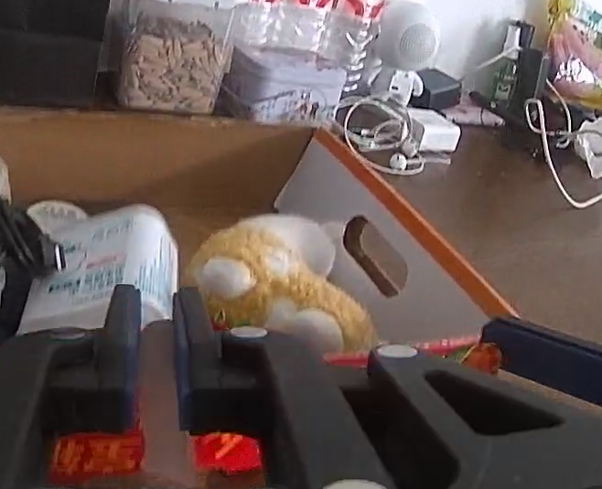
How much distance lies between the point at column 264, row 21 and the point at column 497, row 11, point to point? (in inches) Roughly 14.3 inches.
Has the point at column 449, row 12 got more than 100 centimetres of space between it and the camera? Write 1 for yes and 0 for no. 0
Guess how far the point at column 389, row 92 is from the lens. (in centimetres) Roughly 79.0 centimetres.
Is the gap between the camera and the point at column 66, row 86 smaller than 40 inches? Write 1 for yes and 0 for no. 1
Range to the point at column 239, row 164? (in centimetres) Roughly 46.2 centimetres.
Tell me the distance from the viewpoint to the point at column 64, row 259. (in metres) Roughly 0.282 metres.
